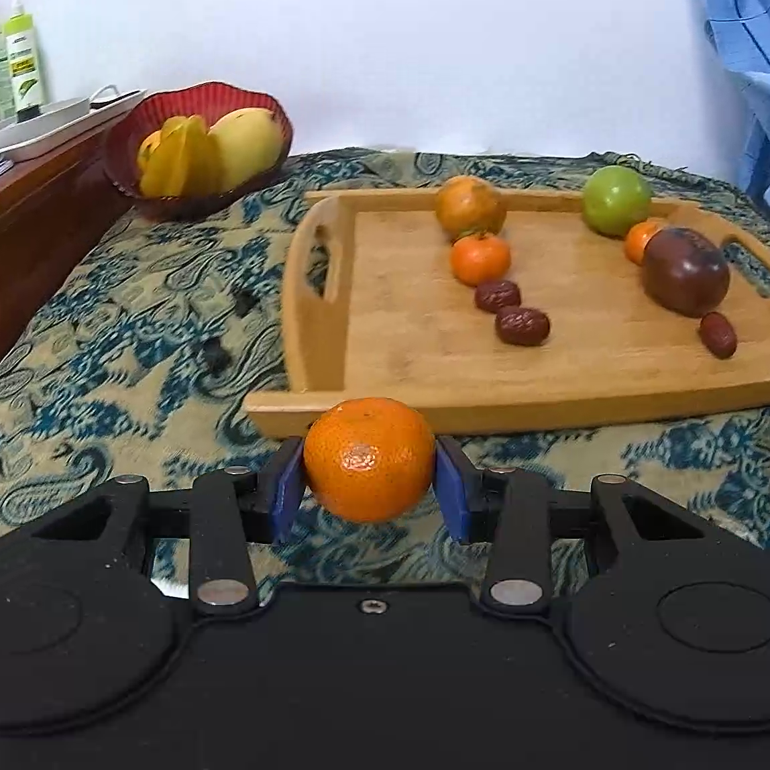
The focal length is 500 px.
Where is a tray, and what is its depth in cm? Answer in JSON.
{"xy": [395, 328], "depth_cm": 29.0}
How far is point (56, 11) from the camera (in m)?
0.565
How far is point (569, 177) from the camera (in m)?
0.549
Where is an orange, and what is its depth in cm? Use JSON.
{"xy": [369, 453], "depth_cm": 13.1}
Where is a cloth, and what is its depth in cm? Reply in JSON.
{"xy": [108, 386], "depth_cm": 27.3}
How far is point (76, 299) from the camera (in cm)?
37.5
